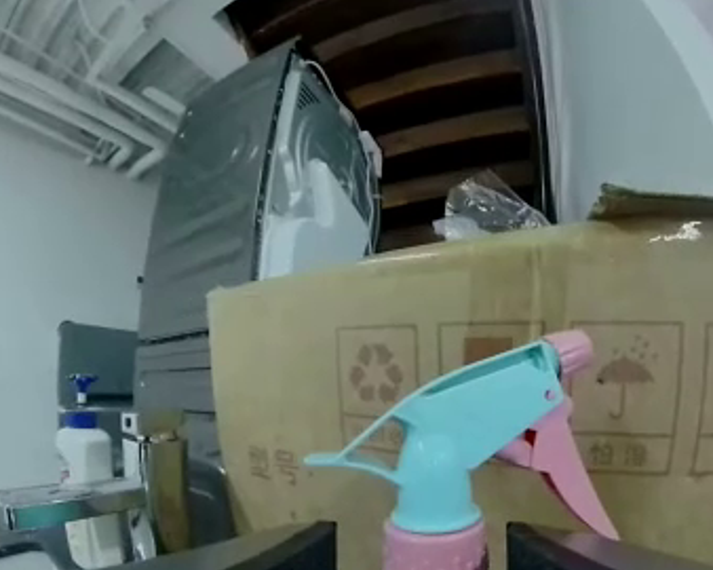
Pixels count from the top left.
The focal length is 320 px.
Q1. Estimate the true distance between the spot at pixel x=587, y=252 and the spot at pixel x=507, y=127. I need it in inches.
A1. 66.8

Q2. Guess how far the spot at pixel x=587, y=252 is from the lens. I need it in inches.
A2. 4.6

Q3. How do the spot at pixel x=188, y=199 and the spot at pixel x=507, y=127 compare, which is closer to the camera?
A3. spot at pixel x=188, y=199

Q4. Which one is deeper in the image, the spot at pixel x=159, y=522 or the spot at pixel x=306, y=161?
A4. spot at pixel x=306, y=161

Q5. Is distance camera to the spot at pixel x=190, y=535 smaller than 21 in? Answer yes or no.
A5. yes

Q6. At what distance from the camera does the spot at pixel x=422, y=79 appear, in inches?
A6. 59.0

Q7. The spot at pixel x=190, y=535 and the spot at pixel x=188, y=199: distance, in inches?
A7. 33.3

